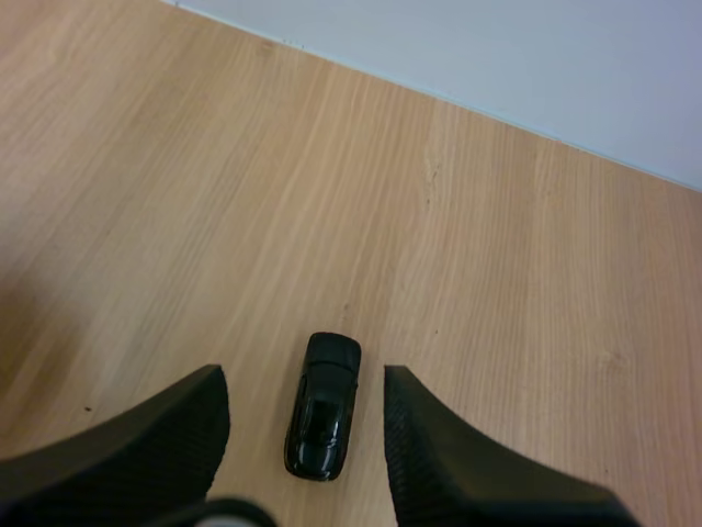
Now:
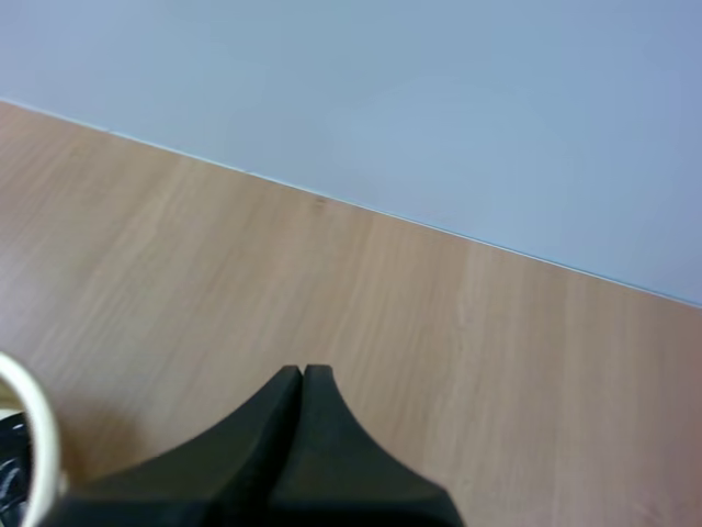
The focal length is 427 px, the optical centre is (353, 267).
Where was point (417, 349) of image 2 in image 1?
[381, 201]
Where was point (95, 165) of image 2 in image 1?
out of view
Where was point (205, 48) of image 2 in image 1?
out of view
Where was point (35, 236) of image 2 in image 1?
out of view
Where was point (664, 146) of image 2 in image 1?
out of view
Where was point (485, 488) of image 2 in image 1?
[456, 337]
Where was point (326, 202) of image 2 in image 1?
[274, 46]
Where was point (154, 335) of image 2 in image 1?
[58, 173]
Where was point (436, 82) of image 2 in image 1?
out of view
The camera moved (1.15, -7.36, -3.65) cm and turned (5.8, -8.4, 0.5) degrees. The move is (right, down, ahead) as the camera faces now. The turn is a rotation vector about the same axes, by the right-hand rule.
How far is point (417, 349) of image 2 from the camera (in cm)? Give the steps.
Same point in image 1: (381, 201)
Lens distortion: small
With the camera's turn undone = (381, 201) rotated by (-5.8, 8.4, -0.5) degrees = (444, 243)
Shift in y = 243 - 349 = -106 px
Pixels from centre = 243 - 267 = -24 px
Depth = (focal length * move down - pixels from centre * move ahead) / shift = (427 * (-7.36) - (-24) * (-3.65)) / (-106) = (-3142.72 - 87.6) / (-106) = -3230.32 / (-106) = 30.5 cm
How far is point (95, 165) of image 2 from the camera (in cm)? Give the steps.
Same point in image 1: out of view, so can't triangulate
Estimated depth: about 37.2 cm
